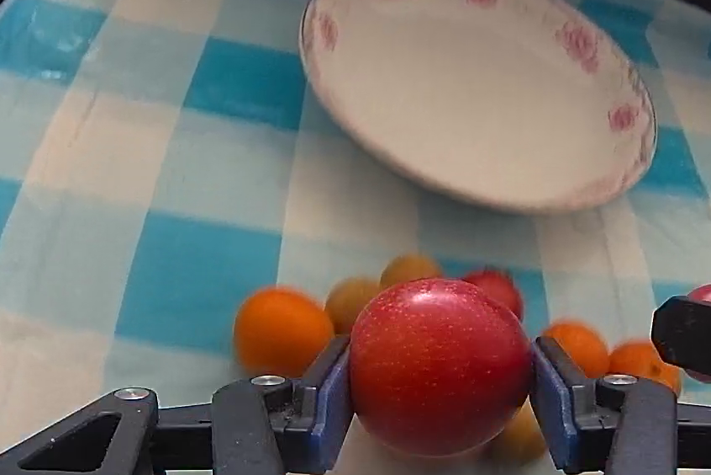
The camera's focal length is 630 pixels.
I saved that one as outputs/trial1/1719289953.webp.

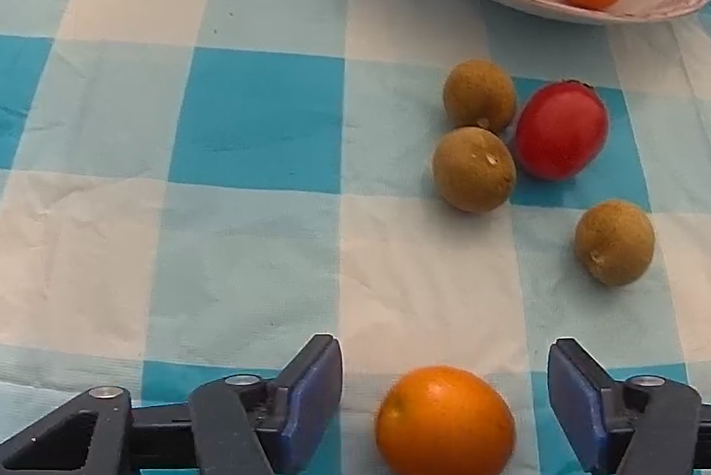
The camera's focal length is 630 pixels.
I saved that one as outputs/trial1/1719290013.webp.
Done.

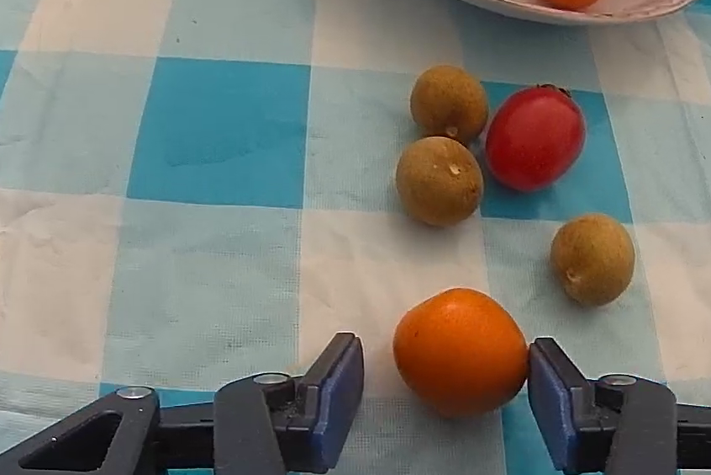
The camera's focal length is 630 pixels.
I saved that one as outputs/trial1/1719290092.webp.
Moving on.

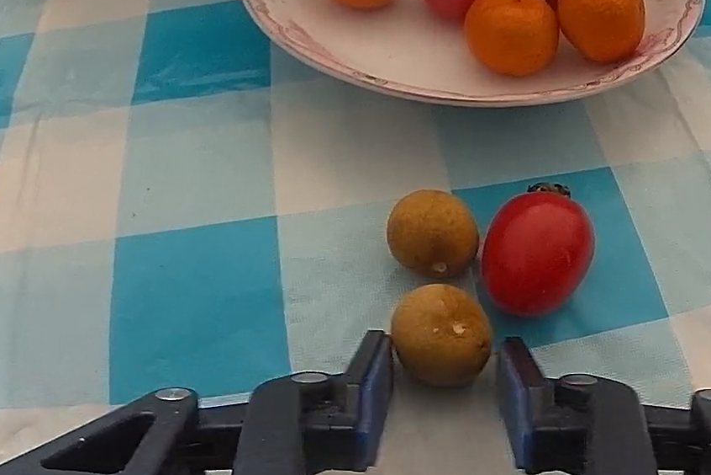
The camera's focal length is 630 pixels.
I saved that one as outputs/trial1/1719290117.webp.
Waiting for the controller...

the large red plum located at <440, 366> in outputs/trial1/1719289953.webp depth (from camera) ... 13 cm
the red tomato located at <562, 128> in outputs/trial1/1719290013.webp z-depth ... 20 cm
